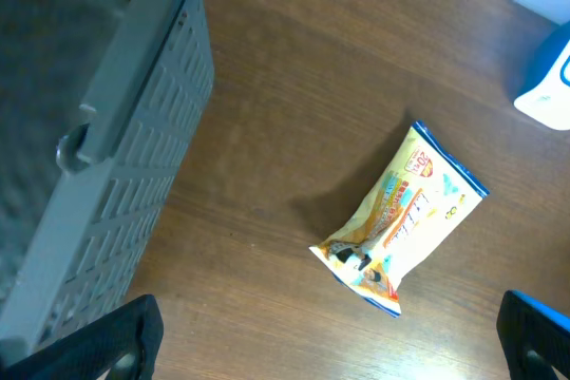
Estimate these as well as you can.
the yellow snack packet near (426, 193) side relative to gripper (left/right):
right
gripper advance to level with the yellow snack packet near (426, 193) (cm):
30.0
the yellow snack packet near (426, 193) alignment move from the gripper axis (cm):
right 11.3, then down 11.3
